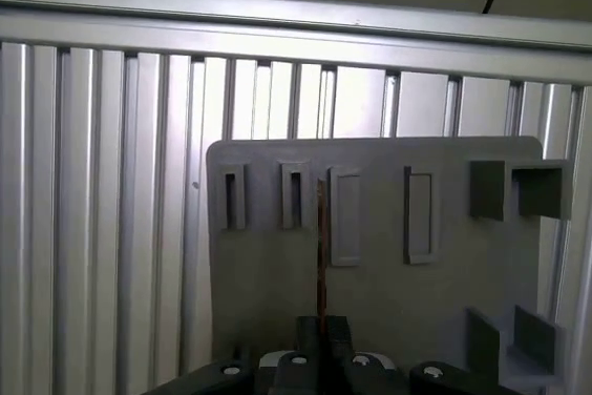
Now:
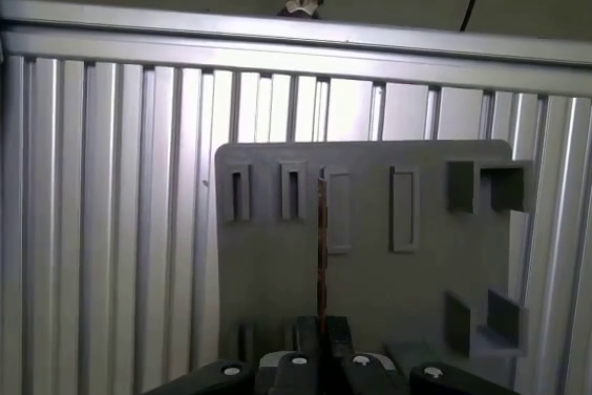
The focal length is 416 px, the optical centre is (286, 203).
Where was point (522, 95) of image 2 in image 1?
[554, 85]
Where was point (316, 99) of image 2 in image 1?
[321, 90]
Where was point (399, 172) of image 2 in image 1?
[416, 173]
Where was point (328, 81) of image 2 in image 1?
[334, 70]
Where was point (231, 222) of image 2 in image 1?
[224, 230]
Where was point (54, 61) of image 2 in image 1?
[22, 46]
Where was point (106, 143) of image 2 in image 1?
[83, 140]
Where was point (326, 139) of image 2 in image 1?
[333, 135]
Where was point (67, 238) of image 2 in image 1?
[39, 248]
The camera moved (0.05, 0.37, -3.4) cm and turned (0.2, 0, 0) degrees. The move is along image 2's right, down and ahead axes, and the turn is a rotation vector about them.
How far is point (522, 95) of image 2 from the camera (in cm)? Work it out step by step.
In image 1: (554, 85)
Lens distortion: small
Corrected for the turn = (554, 85) rotated by (-0.2, 0, 0) degrees = (554, 87)
Disparity in x = 554 - 522 = 32 px
Pixels from centre = 554 - 286 = 268 px
Depth = (focal length * move right - pixels from centre * move ahead) / disparity = (416 * 0.05 - 268 * (-3.4)) / 32 = (20.8 - (-911.2)) / 32 = 932 / 32 = 29.1 cm
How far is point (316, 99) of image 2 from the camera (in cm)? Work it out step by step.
In image 1: (321, 90)
Lens distortion: small
Corrected for the turn = (321, 90) rotated by (-0.2, 0, 0) degrees = (321, 92)
Disparity in y = 92 - 99 = -7 px, too small to triangulate
Depth: about 28.6 cm
